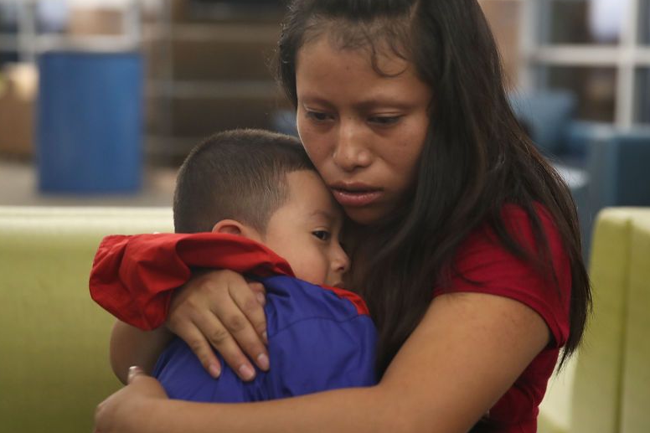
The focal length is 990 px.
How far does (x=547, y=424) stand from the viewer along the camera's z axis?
1.99 meters

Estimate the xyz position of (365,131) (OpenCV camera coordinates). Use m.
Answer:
(0.04, -0.09, 1.01)

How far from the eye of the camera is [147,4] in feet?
28.5

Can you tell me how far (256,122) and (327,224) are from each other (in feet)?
24.5

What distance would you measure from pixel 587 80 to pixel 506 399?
6.85 metres

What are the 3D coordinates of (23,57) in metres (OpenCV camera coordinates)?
(-3.98, -2.10, 13.22)

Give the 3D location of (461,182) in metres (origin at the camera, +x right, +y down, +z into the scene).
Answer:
(0.14, -0.03, 0.99)

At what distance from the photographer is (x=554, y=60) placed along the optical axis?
26.3 ft

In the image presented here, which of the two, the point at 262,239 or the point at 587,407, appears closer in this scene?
the point at 262,239

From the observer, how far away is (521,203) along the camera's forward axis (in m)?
0.99

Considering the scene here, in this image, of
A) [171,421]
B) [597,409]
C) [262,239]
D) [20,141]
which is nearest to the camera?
[171,421]

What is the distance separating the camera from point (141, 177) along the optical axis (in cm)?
769

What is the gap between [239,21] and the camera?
872 cm

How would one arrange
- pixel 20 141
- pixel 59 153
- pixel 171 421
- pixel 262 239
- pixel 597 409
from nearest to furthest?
pixel 171 421, pixel 262 239, pixel 597 409, pixel 59 153, pixel 20 141

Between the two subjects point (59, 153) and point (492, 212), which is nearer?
point (492, 212)

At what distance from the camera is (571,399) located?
190 cm

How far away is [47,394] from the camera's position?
1426mm

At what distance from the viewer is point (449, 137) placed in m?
1.01

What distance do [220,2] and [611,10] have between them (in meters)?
3.38

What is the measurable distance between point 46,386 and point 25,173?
766 cm

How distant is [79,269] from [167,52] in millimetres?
7337

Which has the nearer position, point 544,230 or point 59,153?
point 544,230

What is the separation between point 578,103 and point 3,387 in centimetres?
678
